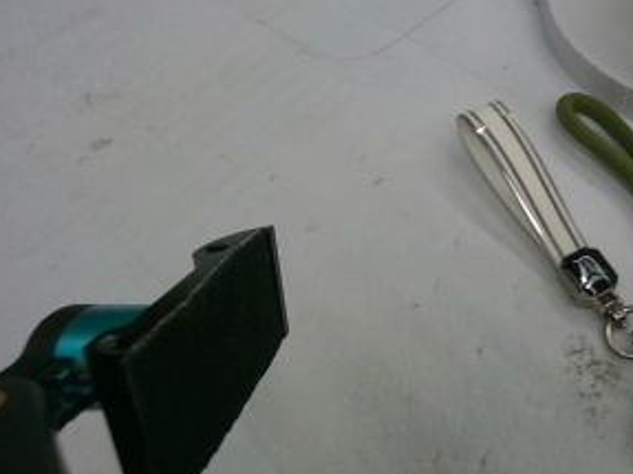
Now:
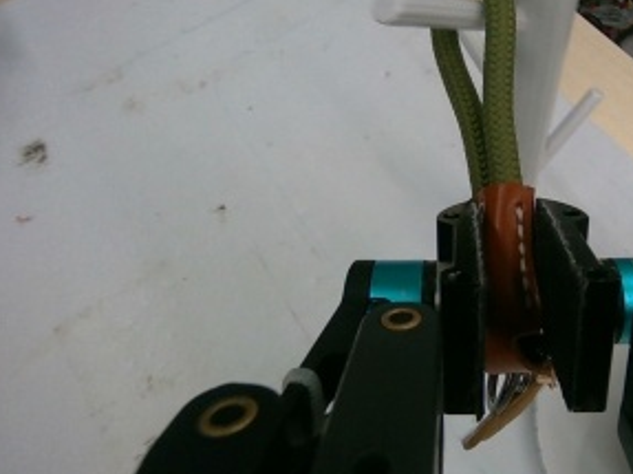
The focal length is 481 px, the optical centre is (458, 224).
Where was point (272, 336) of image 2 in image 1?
[238, 41]
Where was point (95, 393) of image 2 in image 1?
[15, 121]
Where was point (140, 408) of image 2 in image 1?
[79, 122]
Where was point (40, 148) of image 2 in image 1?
out of view
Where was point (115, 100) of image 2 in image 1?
out of view
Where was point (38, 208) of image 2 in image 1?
out of view
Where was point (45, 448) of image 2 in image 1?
out of view
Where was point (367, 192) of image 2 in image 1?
out of view
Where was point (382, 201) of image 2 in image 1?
out of view
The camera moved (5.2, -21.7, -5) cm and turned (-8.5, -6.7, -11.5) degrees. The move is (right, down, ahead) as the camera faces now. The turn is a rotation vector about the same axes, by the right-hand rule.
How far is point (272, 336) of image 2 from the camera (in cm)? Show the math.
Same point in image 1: (238, 41)
Lens distortion: small
With the camera's turn undone = (238, 41) rotated by (8.5, 6.7, 11.5) degrees = (337, -73)
Disparity in y = -73 - 336 = -409 px
Pixels from centre = -73 - 224 = -297 px
Depth = (focal length * move down - pixels from centre * move ahead) / disparity = (481 * (-21.7) - (-297) * (-5)) / (-409) = (-10437.7 - 1485) / (-409) = -11922.7 / (-409) = 29.2 cm
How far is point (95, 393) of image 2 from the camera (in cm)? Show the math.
Same point in image 1: (15, 121)
Lens distortion: small
With the camera's turn undone = (15, 121) rotated by (8.5, 6.7, 11.5) degrees = (123, -22)
Disparity in y = -22 - 393 = -415 px
Pixels from centre = -22 - 224 = -246 px
Depth = (focal length * move down - pixels from centre * move ahead) / disparity = (481 * (-21.7) - (-246) * (-5)) / (-415) = (-10437.7 - 1230) / (-415) = -11667.7 / (-415) = 28.1 cm
